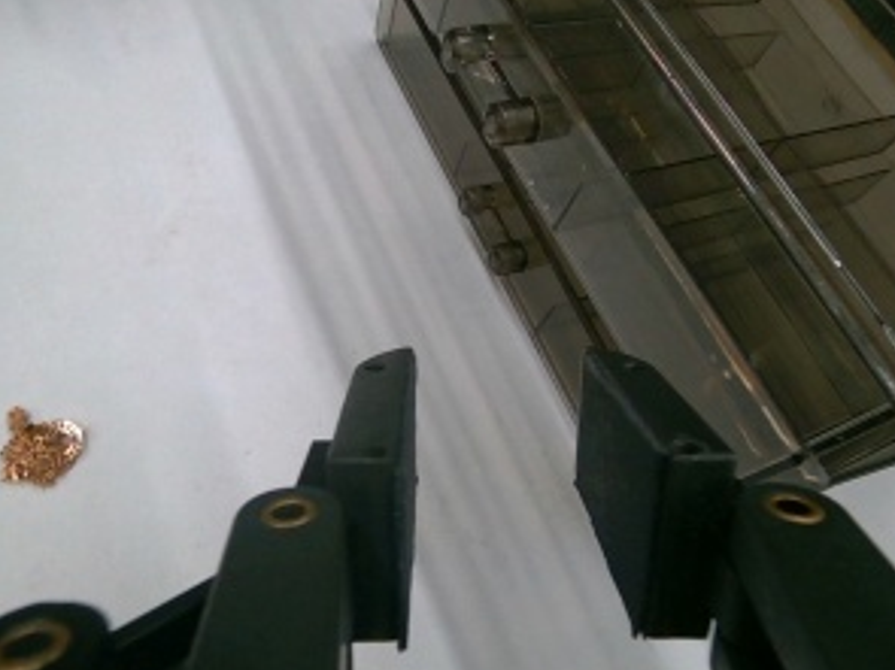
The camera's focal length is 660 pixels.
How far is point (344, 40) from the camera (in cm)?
28.2
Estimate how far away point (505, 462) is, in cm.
21.2
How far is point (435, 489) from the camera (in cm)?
20.3
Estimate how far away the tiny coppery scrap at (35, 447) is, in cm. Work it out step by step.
Actual size ≈ 1.9 cm
Opposite edges: (6, 443), (78, 455)
Size in the image = sqrt((78 - 6)^2 + (455 - 443)^2) = 73 px
Depth = focal length * actual size / size in the image = 660 * 1.9 / 73 = 17.2 cm
